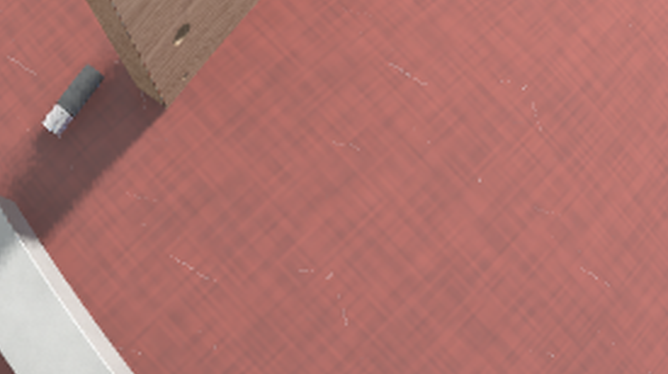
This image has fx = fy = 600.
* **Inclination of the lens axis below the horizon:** 78 deg
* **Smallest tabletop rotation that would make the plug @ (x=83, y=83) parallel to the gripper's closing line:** 54 deg
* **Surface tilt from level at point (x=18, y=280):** 0 deg
